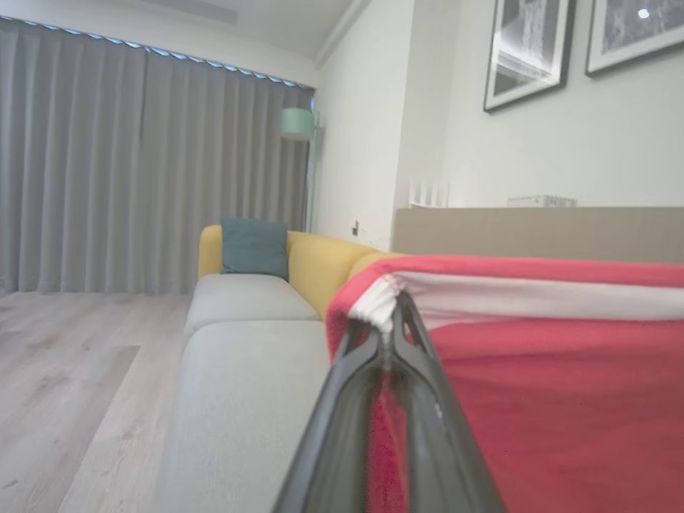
deeper object, the point at [327, 207] vs the point at [4, 467]:
point at [327, 207]
deeper object, the point at [268, 351] vs the point at [53, 50]:
point at [53, 50]
deeper object, the point at [69, 150] vs the point at [449, 133]:
point at [69, 150]
the point at [78, 182] z-depth (feet):
10
spatial distance the point at [449, 133] to the point at [53, 50] (feet):
10
